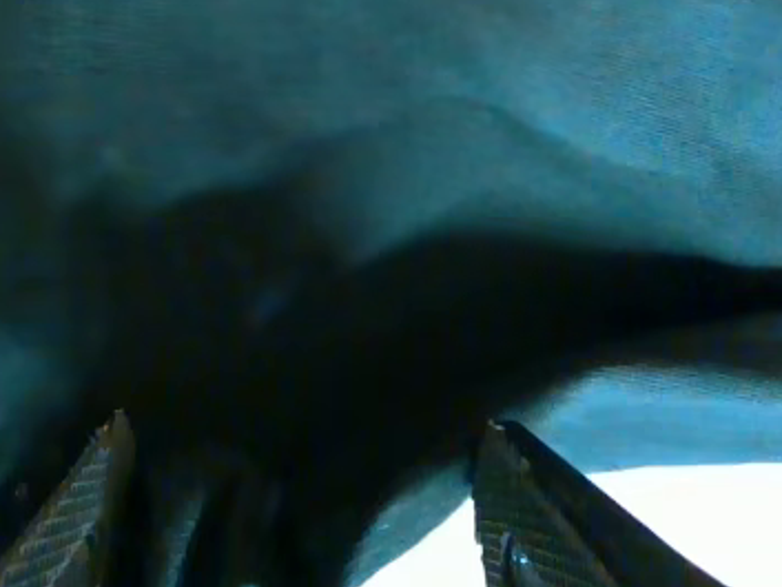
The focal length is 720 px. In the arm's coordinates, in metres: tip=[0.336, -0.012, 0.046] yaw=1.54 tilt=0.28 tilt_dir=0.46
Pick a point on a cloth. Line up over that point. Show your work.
Cloth: pixel (384, 182)
Where the gripper would land: (269, 196)
Offset right in the picture ≈ 0.021 m
Offset up in the picture ≈ 0.002 m
Picture right, in the arm's axes = (cos(yaw), sin(yaw)) = (cos(1.54), sin(1.54)) = (0.031, 1.000)
Picture up, in the arm's axes = (-sin(yaw), cos(yaw)) = (-1.000, 0.031)
Move = offset right * picture right + offset up * picture up = 0.021 * (0.031, 1.000) + 0.002 * (-1.000, 0.031) = (-0.001, 0.021) m
Target = tip + move = (0.336, -0.012) + (-0.001, 0.021) = (0.335, 0.009) m
Length of the move = sqrt((-0.001)^2 + 0.021^2) = 0.021 m
Lined up to begin with (within 0.02 m)? 0.021 >= 0.02, so no
